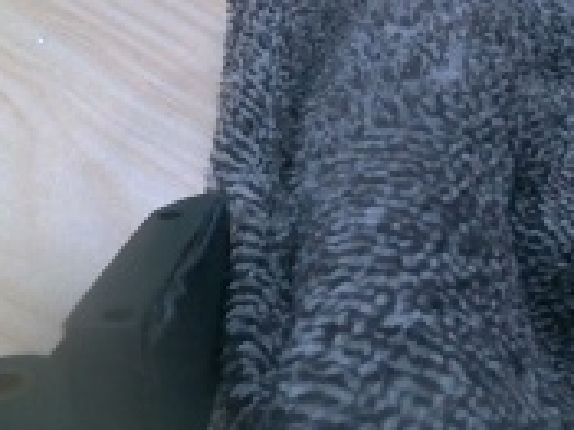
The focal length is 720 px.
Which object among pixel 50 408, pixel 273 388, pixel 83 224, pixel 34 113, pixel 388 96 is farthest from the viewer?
pixel 34 113

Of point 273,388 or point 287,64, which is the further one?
point 287,64

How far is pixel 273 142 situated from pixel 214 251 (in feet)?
0.096

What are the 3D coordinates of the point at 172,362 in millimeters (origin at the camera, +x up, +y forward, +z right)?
(-15, 76, -12)

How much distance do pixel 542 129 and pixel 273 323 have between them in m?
0.056

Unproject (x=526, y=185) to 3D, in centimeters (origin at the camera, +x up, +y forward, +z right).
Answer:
(0.5, 10.7, 3.7)

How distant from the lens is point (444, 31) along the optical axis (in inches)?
4.81

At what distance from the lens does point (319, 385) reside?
0.081 metres

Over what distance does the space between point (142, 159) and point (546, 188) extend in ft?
0.323

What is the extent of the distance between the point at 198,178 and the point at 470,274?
3.54 inches

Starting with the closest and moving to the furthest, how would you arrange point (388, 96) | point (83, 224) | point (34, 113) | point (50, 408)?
point (50, 408)
point (388, 96)
point (83, 224)
point (34, 113)

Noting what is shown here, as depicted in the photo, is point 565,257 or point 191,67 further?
point 191,67

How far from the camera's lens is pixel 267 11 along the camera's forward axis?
132mm

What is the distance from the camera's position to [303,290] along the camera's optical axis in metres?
0.091

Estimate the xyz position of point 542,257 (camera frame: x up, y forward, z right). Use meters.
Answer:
(-0.006, 0.097, 0.036)

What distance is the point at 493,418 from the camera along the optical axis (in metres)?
0.080

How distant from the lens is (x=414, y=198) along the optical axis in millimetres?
94

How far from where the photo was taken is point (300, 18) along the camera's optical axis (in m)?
0.134

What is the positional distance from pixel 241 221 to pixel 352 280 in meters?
0.021

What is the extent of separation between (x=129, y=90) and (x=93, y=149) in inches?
0.75

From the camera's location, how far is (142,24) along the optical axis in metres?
0.196

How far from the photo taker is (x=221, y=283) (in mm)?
94

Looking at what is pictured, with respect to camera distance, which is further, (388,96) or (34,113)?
(34,113)
